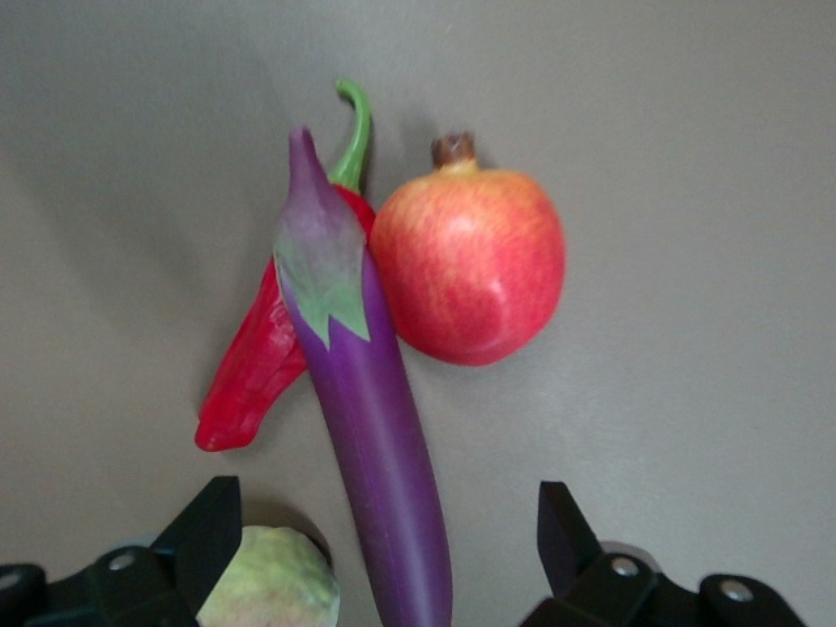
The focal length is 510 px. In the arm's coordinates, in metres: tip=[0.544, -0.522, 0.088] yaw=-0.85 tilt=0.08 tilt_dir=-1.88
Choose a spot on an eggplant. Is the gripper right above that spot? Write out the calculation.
Eggplant: pixel (371, 433)
Spot straight below the gripper: (392, 469)
Gap right in the image ≈ -0.007 m
Gap up in the image ≈ 0.016 m
Image right, in the arm's axes = (cos(yaw), sin(yaw)) = (cos(-0.85), sin(-0.85)) = (0.660, -0.751)
Image up, in the arm's axes = (-sin(yaw), cos(yaw)) = (0.751, 0.660)
Move = gap right · image right + gap up · image up = -0.007 · (0.660, -0.751) + 0.016 · (0.751, 0.660) = (0.007, 0.016) m
Target = tip + move = (0.544, -0.522) + (0.007, 0.016) = (0.551, -0.506) m
Length of the move = √(0.007² + 0.016²) = 0.017 m
Lined up (within 0.02 m)? 0.017 < 0.02, so yes
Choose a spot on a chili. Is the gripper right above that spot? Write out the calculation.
Chili: pixel (256, 374)
Spot straight below the gripper: (392, 469)
Gap right in the image ≈ -0.057 m
Gap up in the image ≈ 0.032 m
Image right, in the arm's axes = (cos(yaw), sin(yaw)) = (cos(-0.85), sin(-0.85)) = (0.660, -0.751)
Image up, in the arm's axes = (-sin(yaw), cos(yaw)) = (0.751, 0.660)
Move = gap right · image right + gap up · image up = -0.057 · (0.660, -0.751) + 0.032 · (0.751, 0.660) = (-0.014, 0.064) m
Target = tip + move = (0.544, -0.522) + (-0.014, 0.064) = (0.530, -0.458) m
Length of the move = √((-0.014)² + 0.064²) = 0.066 m
Lined up (within 0.02 m)? 0.066 ≥ 0.02, so no
